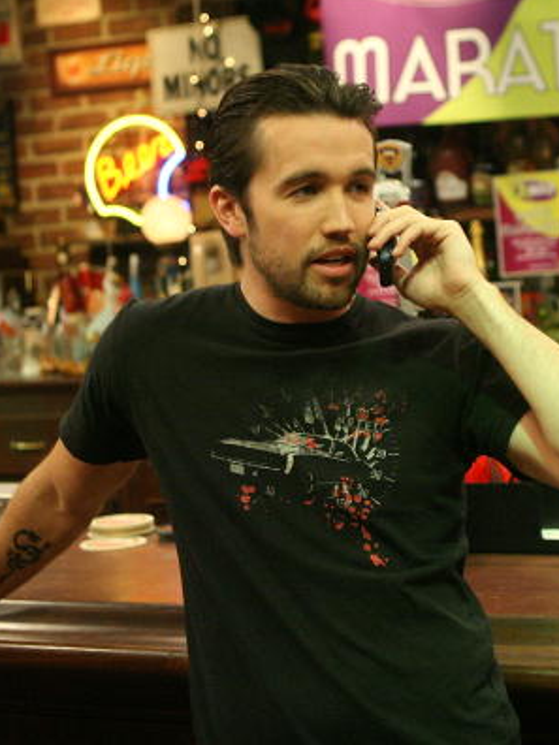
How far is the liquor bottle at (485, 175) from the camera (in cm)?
496.5
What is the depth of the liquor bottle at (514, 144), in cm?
501.6
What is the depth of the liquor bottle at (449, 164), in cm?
498.0
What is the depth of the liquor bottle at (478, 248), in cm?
480.3
